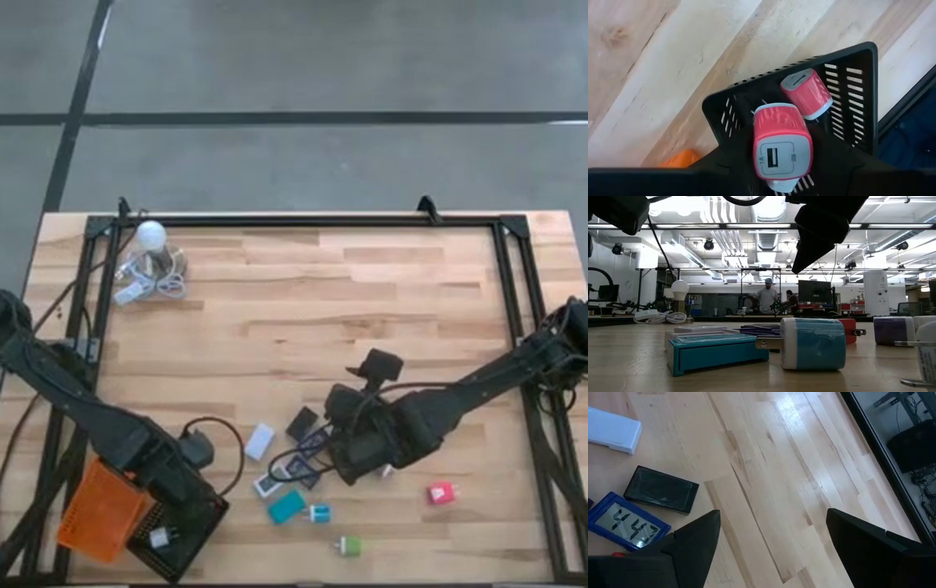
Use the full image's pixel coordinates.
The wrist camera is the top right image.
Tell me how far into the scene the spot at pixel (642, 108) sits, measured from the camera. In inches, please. The camera is 5.7 in from the spot at pixel (642, 108).
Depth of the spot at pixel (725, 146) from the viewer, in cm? I'd say 7.4 cm.
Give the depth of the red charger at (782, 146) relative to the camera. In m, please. Approximately 0.081 m.
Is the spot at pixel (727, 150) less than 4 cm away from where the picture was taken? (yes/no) No
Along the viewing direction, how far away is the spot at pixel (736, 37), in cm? It's about 14.1 cm away.
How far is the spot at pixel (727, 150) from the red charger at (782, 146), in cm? Estimated: 2.5 cm.
